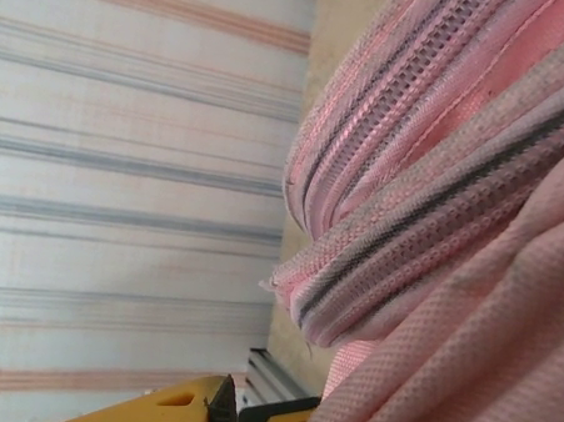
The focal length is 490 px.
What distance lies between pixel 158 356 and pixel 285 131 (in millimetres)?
379

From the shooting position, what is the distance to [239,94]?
72.3 cm

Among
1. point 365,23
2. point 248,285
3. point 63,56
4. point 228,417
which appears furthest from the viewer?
point 248,285

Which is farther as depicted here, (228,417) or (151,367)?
(151,367)

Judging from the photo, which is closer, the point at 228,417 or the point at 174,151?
the point at 228,417

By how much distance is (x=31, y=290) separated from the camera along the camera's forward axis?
0.648 meters

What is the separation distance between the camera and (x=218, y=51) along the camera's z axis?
27.88 inches

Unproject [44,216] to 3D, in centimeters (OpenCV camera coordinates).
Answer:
(-30.5, 0.7, 64.7)

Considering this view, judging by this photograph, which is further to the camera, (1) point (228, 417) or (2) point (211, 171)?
(2) point (211, 171)

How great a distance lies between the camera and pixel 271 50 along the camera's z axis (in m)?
0.734

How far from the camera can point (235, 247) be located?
0.737 m

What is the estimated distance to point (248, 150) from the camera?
0.733 meters

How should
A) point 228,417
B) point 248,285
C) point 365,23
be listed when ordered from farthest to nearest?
point 248,285 → point 365,23 → point 228,417

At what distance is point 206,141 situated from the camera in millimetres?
712

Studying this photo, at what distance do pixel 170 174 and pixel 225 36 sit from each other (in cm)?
21.1

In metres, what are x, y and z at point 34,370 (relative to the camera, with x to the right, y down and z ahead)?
(-0.325, 0.210, 0.656)

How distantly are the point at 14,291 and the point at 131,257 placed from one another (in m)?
0.148

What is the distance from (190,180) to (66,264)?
0.647 feet

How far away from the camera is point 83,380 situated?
67.8cm

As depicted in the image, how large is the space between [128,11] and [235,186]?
0.897 feet

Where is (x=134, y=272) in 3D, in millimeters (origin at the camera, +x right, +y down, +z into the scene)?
(-204, 86, 691)

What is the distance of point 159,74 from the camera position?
683 millimetres

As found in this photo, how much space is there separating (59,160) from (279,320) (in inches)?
14.06
